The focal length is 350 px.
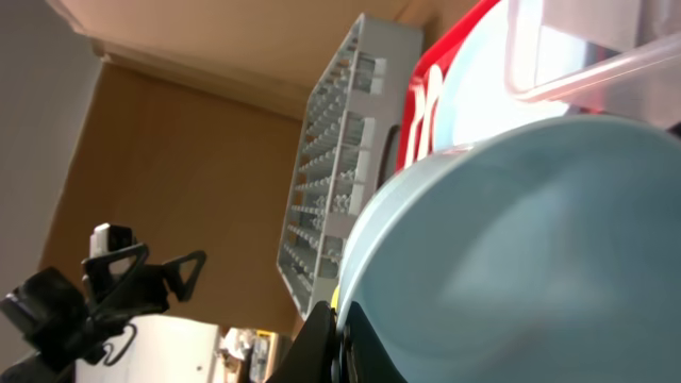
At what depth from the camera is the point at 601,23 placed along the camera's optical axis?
0.183 meters

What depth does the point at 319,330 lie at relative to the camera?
7.4 centimetres

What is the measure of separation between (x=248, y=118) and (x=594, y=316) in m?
1.084

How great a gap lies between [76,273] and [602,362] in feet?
3.912

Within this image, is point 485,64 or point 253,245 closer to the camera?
point 485,64

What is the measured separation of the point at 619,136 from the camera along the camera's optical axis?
3.70 inches

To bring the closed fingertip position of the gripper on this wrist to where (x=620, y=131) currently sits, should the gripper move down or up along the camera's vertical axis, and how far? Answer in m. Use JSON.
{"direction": "up", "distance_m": 0.051}

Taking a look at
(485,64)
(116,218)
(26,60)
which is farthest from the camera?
(26,60)

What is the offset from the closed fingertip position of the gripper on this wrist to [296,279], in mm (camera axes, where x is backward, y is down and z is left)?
(-654, 158, 88)

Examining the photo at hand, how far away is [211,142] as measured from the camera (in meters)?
1.073

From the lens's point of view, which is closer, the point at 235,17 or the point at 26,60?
the point at 235,17

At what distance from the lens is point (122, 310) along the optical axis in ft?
1.380

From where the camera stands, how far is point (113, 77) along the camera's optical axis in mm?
1031

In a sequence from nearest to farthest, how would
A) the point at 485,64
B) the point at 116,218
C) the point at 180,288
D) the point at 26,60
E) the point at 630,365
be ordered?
the point at 630,365 → the point at 485,64 → the point at 180,288 → the point at 116,218 → the point at 26,60

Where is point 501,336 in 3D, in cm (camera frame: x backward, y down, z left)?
(-14.0, 6.0, -6.7)

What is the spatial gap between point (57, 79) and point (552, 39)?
2347 millimetres

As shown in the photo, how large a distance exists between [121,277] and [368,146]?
364mm

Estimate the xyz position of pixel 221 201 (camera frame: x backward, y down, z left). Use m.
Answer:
(-1.065, 0.034, 0.356)

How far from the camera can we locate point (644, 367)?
0.116 meters

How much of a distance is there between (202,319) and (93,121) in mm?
669

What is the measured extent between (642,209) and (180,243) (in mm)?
1095

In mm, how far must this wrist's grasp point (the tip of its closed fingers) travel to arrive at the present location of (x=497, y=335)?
83

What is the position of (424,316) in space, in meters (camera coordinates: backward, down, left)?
(-0.139, 0.051, -0.035)

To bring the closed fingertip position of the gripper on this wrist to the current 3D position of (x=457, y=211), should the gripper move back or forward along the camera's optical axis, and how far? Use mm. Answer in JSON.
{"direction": "forward", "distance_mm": 37}

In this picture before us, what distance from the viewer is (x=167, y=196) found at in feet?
3.394

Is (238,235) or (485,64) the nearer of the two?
(485,64)

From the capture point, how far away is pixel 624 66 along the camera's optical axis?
121mm
